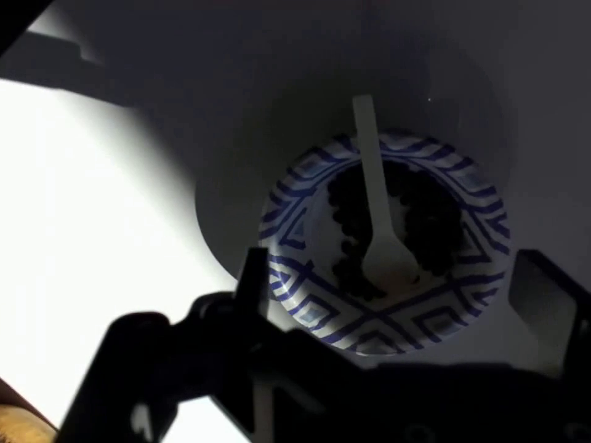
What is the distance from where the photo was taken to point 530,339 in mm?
325

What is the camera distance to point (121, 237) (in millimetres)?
344

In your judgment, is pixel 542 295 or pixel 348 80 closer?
pixel 542 295

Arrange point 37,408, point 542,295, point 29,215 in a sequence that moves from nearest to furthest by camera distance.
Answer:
point 542,295 < point 29,215 < point 37,408

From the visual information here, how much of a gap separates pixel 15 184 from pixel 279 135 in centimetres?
20.5

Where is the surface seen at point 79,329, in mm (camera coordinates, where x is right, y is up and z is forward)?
(-182, -92, 386)

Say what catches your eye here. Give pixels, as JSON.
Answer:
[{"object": "pale spoon", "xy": [376, 184]}]

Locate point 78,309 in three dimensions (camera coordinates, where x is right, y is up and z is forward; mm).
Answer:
(-179, -73, 377)

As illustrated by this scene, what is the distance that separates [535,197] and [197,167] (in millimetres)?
224

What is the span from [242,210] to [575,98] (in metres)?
0.219

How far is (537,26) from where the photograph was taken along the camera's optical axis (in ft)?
0.820

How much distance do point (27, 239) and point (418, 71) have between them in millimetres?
313

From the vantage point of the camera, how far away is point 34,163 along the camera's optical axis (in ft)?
1.085

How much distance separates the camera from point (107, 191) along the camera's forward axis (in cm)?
33.1

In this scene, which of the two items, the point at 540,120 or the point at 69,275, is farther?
the point at 69,275

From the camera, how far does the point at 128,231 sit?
0.342 m

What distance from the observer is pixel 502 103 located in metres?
0.268

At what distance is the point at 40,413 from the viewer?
16.65 inches
